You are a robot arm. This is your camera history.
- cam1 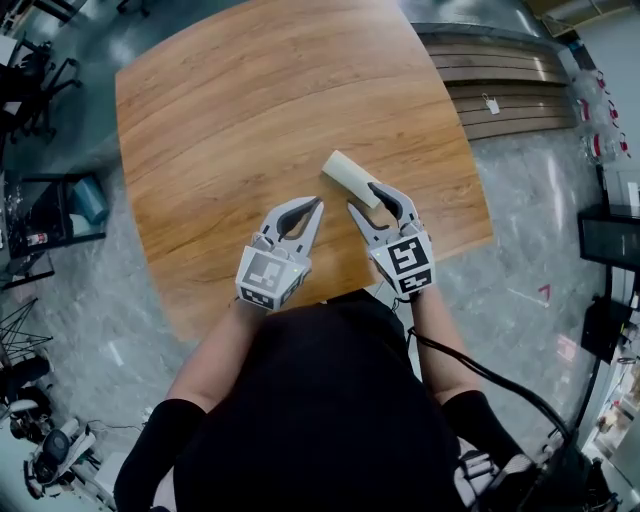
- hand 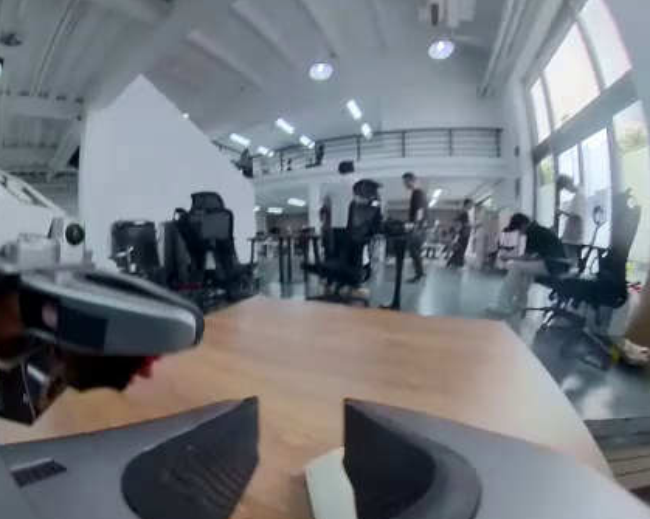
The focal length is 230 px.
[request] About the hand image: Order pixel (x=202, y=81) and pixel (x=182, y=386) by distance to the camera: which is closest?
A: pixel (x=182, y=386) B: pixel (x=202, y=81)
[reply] A
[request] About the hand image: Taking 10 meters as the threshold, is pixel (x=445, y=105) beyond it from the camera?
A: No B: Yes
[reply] A
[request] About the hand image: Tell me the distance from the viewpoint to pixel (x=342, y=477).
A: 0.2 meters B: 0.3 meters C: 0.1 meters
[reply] A
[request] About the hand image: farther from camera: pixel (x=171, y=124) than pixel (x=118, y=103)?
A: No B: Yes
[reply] B
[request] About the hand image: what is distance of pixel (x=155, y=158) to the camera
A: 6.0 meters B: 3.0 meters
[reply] B
